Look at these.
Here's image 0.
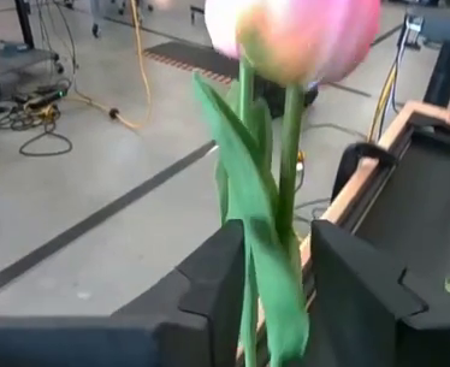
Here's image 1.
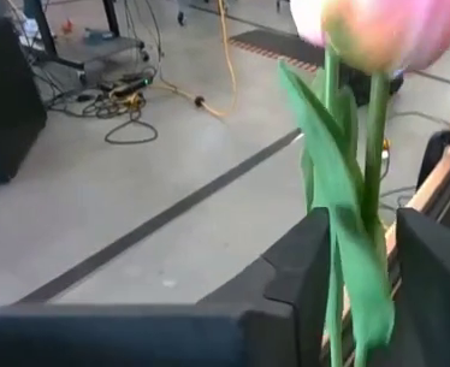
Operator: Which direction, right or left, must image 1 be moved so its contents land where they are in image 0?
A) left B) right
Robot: A)
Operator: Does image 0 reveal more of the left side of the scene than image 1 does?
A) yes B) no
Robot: B)
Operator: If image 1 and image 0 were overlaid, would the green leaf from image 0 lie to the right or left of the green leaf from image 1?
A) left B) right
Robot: A)
